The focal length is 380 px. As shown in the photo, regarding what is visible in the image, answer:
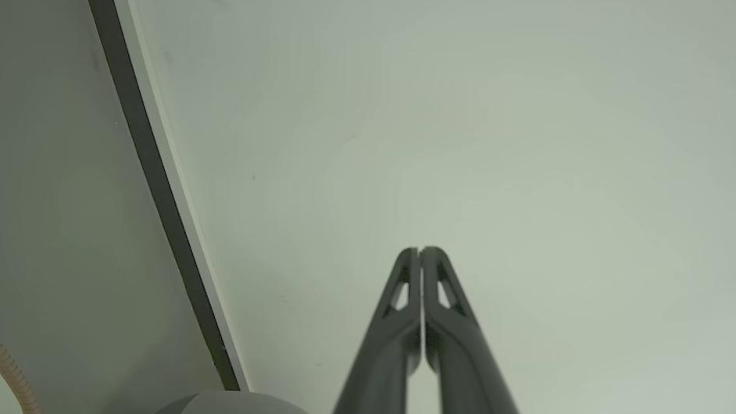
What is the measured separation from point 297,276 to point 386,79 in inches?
17.04

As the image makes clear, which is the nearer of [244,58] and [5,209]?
[5,209]

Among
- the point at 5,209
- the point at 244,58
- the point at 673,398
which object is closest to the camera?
the point at 5,209

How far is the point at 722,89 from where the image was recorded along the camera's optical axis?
45.8 cm

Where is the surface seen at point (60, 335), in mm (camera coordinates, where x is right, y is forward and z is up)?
(-401, 530, -168)

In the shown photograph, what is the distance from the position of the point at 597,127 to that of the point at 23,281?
77.0cm

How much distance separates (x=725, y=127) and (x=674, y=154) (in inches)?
2.89

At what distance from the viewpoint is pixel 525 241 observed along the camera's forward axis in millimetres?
646

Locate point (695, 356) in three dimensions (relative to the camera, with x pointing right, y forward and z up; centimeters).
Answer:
(66.9, 70.2, -30.9)

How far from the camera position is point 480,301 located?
0.73 metres

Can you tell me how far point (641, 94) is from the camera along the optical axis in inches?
19.18

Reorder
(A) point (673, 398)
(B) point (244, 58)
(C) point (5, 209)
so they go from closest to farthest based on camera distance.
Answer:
1. (C) point (5, 209)
2. (B) point (244, 58)
3. (A) point (673, 398)

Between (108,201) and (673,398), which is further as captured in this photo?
(673,398)

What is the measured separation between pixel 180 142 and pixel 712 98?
0.82 meters

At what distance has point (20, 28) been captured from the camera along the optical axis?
0.45m

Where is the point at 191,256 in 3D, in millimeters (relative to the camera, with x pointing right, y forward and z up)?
(-339, 774, -96)

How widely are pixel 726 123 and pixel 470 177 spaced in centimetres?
37.2

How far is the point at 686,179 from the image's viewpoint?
529 mm

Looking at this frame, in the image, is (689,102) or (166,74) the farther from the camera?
(166,74)

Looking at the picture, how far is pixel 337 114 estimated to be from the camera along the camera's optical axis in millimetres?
594

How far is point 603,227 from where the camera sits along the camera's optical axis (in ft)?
1.98

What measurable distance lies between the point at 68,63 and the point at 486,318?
781mm

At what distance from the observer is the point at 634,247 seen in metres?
0.61
